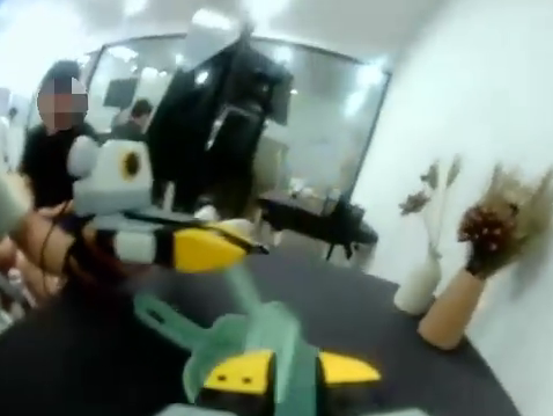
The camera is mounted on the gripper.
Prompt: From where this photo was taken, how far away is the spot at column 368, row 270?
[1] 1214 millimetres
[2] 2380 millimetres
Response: 1

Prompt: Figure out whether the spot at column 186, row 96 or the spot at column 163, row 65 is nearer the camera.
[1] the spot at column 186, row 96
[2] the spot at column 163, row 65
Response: 1

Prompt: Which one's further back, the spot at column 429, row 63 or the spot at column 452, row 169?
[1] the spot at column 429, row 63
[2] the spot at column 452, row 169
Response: 1

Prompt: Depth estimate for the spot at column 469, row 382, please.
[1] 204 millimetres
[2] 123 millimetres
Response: 1

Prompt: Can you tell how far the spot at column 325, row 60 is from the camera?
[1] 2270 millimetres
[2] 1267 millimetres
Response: 1

